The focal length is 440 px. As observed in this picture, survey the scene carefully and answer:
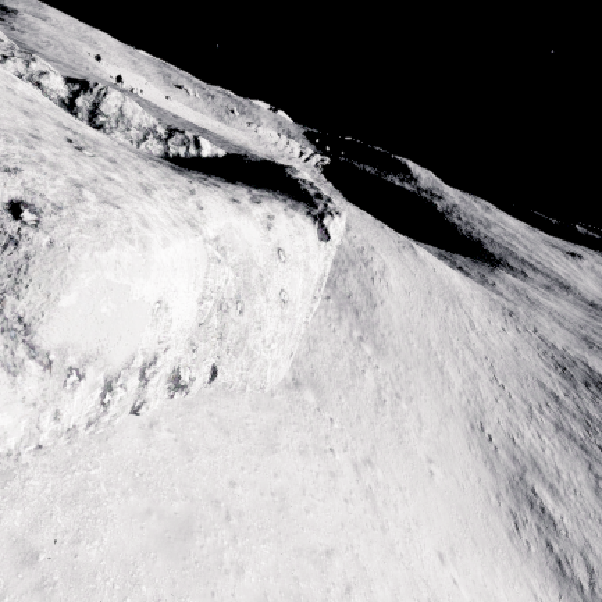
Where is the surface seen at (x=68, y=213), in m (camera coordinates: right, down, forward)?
(-3.69, -1.36, 7.05)

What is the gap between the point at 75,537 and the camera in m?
5.91

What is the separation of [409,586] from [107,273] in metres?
13.4

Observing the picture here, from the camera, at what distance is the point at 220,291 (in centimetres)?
1230

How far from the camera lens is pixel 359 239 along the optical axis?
4761cm

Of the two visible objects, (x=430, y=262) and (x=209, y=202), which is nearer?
(x=209, y=202)

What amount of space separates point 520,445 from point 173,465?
37309mm

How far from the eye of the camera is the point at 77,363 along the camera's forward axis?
6.95 meters

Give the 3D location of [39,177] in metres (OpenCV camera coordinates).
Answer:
(-4.21, -1.95, 7.20)

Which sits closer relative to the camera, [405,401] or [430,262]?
[405,401]

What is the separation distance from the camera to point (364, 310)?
121ft

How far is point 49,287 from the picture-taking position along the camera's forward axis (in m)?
6.40

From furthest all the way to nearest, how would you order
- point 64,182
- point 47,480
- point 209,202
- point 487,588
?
point 487,588
point 209,202
point 64,182
point 47,480

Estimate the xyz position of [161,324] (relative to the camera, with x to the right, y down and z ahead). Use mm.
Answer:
(-2856, 515, 8964)

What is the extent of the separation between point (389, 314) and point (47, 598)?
36213 millimetres

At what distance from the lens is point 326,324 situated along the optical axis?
3012 centimetres

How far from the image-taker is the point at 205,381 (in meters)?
13.0

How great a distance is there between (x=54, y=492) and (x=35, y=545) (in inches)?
38.0

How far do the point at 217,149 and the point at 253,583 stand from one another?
2042 cm

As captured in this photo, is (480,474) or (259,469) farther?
(480,474)

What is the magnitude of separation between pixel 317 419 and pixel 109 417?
12.1 metres

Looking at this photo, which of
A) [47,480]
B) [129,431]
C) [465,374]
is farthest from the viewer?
[465,374]

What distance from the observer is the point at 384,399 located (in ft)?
93.4
